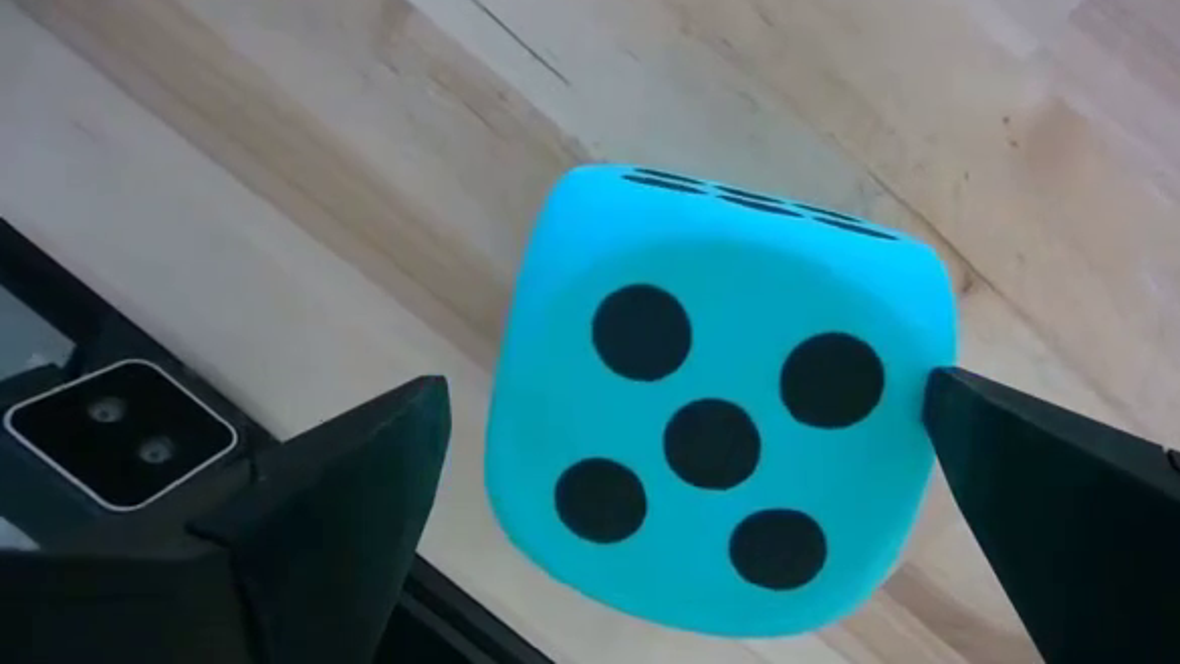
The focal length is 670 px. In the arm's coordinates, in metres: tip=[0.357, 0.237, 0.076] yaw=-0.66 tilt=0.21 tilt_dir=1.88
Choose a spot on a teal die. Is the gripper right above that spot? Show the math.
Teal die: at (717, 402)
Spot straight below the gripper: (710, 396)
Offset right in the image ≈ 0.001 m
Offset up in the image ≈ -0.002 m
Image right, in the arm's axes = (cos(yaw), sin(yaw)) = (cos(-0.66), sin(-0.66)) = (0.790, -0.613)
Image up, in the arm's axes = (-sin(yaw), cos(yaw)) = (0.613, 0.790)
Move = offset right * image right + offset up * image up = 0.001 * (0.790, -0.613) + (-0.002) * (0.613, 0.790) = (0.000, -0.002) m
Goal = tip + move = (0.357, 0.237) + (0.000, -0.002) = (0.357, 0.235) m
Length of the move = sqrt(0.000^2 + (-0.002)^2) = 0.002 m
Lined up (within 0.02 m)? 0.002 < 0.02, so yes
